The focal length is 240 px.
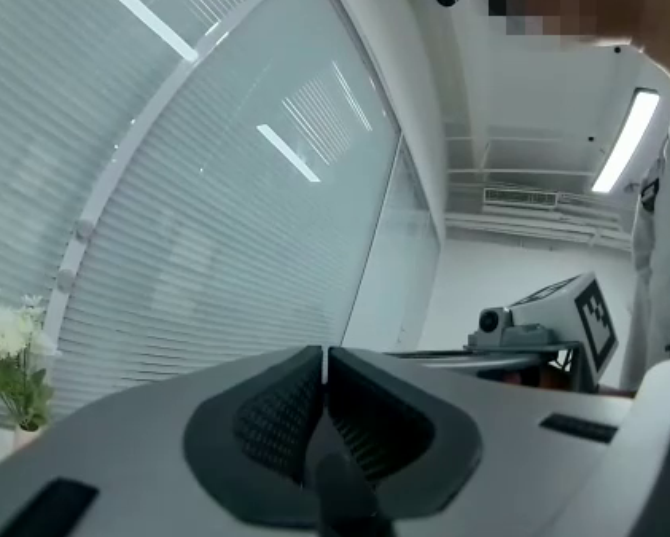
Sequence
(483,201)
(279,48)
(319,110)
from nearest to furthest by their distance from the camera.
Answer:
(279,48) < (319,110) < (483,201)

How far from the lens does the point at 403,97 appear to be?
52.09 inches

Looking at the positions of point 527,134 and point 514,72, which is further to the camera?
point 527,134

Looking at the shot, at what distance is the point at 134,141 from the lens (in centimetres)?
31.5

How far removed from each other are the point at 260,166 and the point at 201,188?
0.613 feet

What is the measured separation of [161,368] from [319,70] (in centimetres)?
102.7

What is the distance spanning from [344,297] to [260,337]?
488 mm

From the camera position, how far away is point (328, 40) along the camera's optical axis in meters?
0.687

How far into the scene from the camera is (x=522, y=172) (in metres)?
2.402

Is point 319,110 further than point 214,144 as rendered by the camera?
Yes

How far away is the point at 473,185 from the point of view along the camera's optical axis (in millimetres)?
2954

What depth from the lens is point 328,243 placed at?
3.065 ft

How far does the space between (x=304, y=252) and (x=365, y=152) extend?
23.99 inches

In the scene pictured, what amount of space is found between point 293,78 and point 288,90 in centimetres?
5.1

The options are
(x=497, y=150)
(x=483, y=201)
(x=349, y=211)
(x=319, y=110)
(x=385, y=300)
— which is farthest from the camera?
(x=483, y=201)

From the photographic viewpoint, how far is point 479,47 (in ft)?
4.477

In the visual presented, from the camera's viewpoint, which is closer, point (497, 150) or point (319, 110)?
point (319, 110)

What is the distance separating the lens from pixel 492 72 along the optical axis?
1532 millimetres

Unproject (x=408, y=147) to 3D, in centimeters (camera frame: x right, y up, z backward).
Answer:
(52.8, 84.6, -152.9)

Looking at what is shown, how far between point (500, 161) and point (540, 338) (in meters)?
3.302

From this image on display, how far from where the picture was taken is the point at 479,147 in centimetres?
240.9

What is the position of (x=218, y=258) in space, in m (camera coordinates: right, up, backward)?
(-0.282, 0.019, -0.548)

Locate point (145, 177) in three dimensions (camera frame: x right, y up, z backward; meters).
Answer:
(-0.361, 0.164, -0.360)
